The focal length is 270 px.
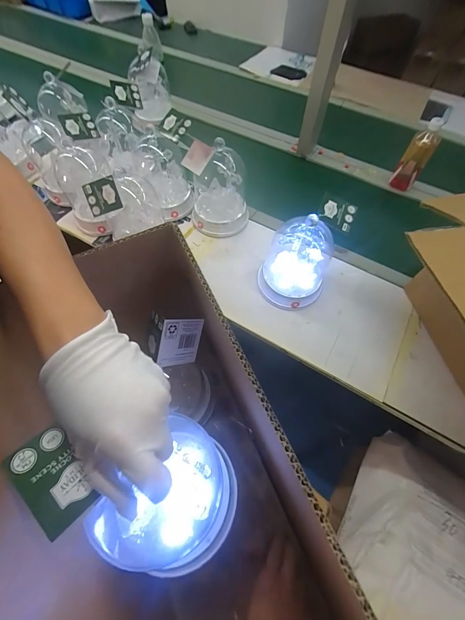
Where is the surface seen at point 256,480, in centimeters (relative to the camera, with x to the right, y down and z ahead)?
(4.2, 28.9, 45.7)

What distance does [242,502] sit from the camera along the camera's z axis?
1.440 feet

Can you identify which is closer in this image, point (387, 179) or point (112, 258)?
point (112, 258)

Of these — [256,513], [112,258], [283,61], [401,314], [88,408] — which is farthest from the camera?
[283,61]

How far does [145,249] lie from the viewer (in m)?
0.37

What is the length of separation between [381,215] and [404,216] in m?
0.07

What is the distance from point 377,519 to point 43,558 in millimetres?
759

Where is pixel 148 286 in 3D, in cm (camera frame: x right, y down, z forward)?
(-12.5, -3.5, 40.1)

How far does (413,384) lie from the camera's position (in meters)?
0.55

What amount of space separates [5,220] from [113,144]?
65.3 centimetres

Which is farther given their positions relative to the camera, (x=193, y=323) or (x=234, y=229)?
(x=234, y=229)

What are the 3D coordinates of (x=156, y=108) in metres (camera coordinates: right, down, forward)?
(-0.275, -0.726, 0.969)

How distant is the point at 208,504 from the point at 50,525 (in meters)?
0.18

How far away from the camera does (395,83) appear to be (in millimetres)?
1343

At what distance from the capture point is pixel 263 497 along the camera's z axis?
441 millimetres

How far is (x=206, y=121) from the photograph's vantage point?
99.1cm

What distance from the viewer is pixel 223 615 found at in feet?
1.27

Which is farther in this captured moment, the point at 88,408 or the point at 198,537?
the point at 198,537

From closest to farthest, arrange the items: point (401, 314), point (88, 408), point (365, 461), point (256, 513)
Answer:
point (88, 408), point (256, 513), point (401, 314), point (365, 461)

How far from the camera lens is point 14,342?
0.28 m

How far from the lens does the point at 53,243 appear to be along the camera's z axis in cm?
24.0

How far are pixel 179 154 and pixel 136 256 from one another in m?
0.42

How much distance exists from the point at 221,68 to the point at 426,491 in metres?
1.71
